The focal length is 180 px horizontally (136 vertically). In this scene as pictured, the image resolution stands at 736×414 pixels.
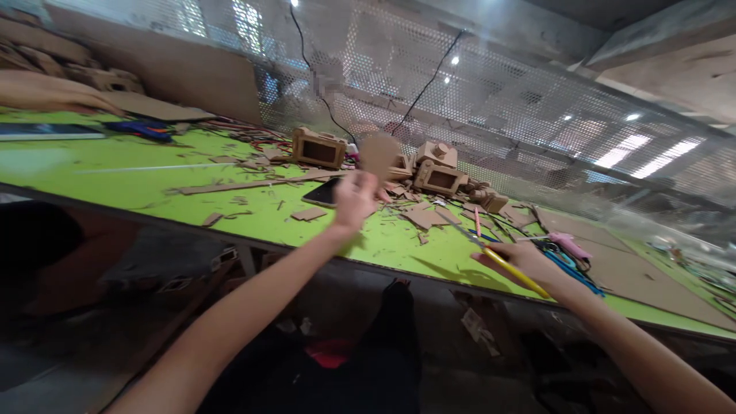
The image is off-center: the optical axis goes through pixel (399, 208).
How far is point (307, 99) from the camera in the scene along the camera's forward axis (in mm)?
1130

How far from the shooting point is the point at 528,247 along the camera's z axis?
249mm

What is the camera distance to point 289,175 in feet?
1.558

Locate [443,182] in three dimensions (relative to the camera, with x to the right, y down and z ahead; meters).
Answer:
(0.145, -0.115, 0.607)

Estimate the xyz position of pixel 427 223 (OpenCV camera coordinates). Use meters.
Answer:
(0.063, 0.044, 0.422)

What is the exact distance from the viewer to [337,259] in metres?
0.291

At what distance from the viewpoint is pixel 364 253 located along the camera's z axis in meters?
0.296

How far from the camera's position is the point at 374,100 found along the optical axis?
2.066 ft

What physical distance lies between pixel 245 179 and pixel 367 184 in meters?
0.336

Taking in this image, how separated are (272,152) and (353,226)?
535mm

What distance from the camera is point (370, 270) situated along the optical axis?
28.8cm

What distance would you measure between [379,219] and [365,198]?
0.550 ft

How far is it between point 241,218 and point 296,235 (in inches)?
3.85

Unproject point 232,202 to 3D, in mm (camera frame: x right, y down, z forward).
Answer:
(-302, -17, 331)

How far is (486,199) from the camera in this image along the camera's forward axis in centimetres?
63.4

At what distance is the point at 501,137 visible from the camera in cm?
68.5

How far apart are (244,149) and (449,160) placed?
647 mm

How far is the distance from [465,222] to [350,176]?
1.231 feet
